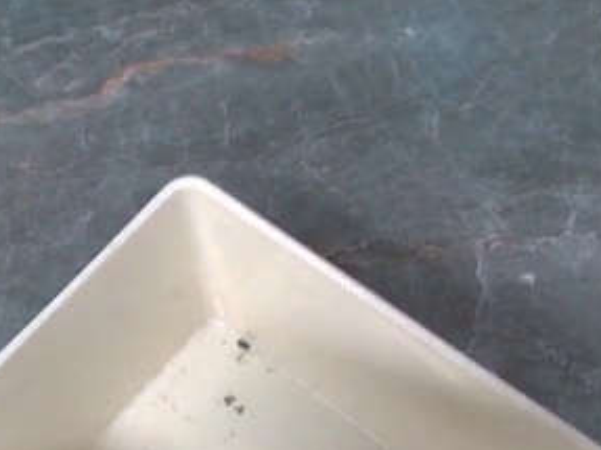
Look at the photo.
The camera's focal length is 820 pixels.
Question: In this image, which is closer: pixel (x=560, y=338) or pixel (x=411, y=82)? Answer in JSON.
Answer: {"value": "pixel (x=560, y=338)"}

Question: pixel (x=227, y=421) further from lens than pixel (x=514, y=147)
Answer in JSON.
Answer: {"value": false}

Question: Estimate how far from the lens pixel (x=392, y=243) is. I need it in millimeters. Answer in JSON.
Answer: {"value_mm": 290}

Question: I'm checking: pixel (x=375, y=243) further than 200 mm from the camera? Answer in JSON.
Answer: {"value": true}

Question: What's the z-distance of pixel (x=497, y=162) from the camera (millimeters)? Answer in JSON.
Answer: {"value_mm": 308}

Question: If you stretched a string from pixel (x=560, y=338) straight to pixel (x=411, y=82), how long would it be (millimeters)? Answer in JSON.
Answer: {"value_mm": 113}

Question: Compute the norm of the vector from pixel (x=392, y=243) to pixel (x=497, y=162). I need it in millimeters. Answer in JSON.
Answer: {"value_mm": 52}

